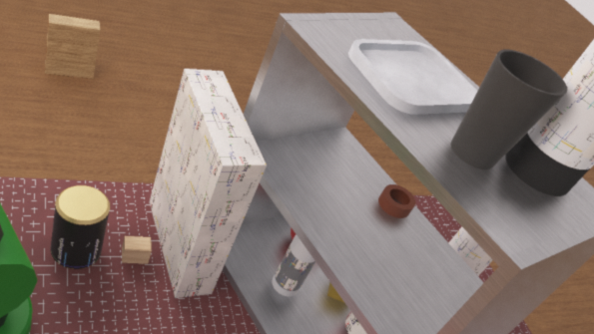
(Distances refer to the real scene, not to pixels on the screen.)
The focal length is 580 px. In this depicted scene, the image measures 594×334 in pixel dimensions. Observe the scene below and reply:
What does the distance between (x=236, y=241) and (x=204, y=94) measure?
0.294m

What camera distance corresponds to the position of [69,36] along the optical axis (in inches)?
93.58

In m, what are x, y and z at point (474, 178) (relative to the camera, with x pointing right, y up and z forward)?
(0.179, -0.012, 0.600)

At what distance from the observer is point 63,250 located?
818 mm

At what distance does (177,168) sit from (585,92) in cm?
54.0

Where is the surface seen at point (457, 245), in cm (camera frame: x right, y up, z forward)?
(28.5, -14.0, 105.1)

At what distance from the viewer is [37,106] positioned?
230.7 centimetres

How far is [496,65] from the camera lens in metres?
0.564

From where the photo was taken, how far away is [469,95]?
0.723m

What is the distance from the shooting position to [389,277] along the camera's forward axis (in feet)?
2.459

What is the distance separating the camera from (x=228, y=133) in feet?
2.456

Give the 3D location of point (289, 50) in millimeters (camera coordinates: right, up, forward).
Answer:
(-11, 151, 758)

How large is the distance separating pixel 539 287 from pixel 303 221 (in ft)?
0.946

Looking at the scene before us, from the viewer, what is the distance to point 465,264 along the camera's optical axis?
32.27 inches

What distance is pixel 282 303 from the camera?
3.011ft
